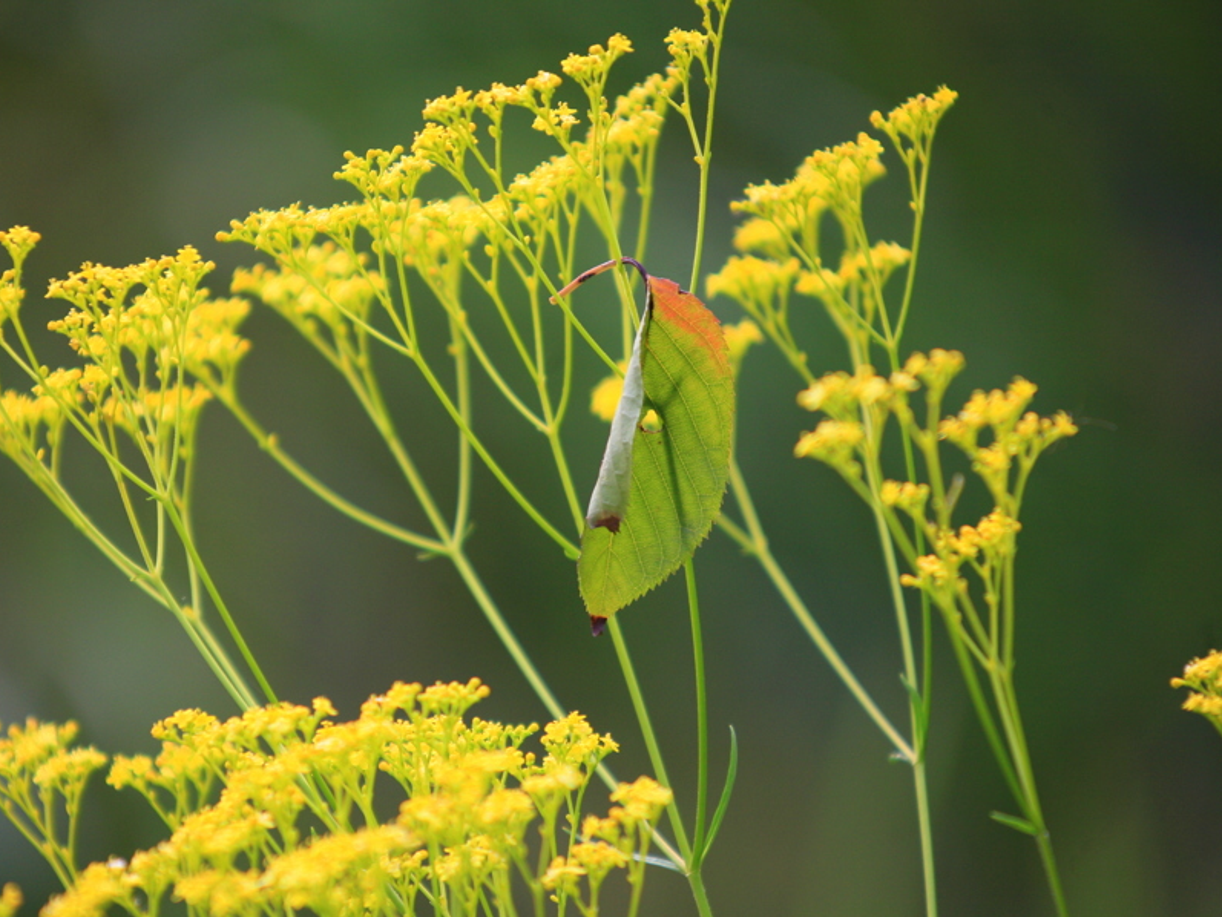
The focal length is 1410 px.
**Question:** Camera distance of the yellow flower cluster at pixel [466, 216] in centimetres? Tell me briefly.
**Answer:** About 25.2 centimeters from the camera.

**Question:** Give an estimate of the overall length of the yellow flower cluster at pixel [466, 216]. I need it in centimetres. Answer in a sentence.
**Answer:** I'd say 8.7 centimeters.

